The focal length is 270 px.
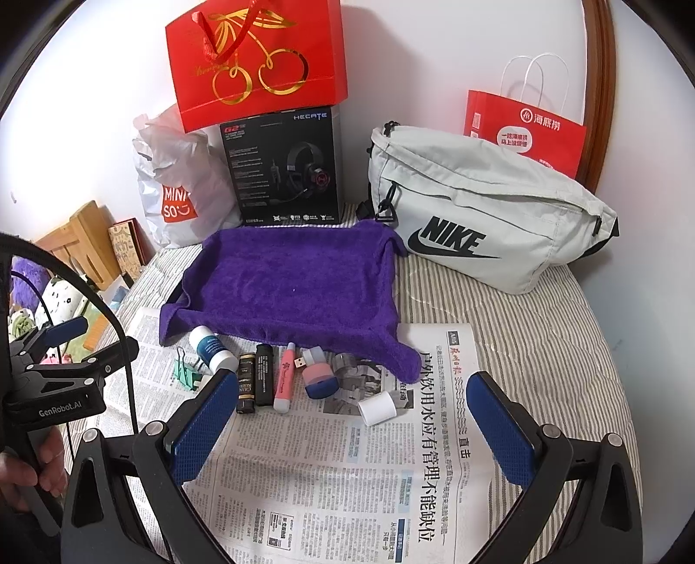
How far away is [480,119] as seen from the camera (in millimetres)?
334

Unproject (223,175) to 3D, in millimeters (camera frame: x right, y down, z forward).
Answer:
(-255, -236, 446)

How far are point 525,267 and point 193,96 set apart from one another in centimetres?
62.0

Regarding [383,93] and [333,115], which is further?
[383,93]

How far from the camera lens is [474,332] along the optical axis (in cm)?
32.4

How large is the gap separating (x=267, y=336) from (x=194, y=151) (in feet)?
1.209

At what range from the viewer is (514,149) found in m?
0.350

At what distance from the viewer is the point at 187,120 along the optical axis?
0.351 m

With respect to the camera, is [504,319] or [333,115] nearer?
[504,319]

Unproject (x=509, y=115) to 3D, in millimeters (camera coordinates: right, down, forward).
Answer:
(258, -298, 311)

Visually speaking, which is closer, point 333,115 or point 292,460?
point 292,460

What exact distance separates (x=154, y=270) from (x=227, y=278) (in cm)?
22.4

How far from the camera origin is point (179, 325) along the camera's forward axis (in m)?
0.334

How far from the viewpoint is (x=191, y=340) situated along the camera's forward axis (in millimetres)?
298

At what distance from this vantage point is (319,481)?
0.206m

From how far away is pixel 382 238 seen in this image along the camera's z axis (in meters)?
0.406

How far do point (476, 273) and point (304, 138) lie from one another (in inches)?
13.97
